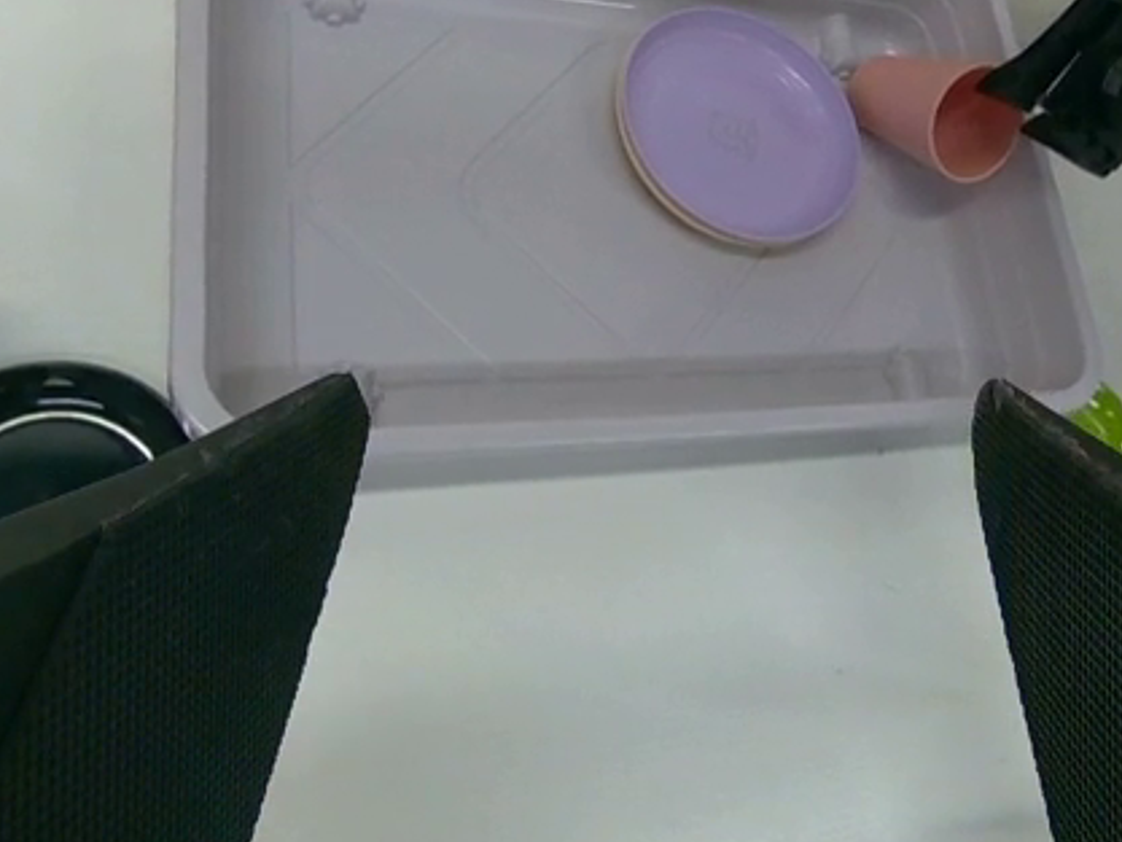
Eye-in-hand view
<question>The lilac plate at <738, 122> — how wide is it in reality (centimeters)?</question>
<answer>19.8 centimeters</answer>
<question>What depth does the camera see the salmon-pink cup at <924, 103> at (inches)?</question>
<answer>30.6 inches</answer>
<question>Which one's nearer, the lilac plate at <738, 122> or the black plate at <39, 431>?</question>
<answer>the black plate</answer>
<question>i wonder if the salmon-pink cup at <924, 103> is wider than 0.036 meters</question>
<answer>yes</answer>
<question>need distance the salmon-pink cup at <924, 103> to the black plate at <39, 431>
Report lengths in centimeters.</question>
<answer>59.6 centimeters</answer>
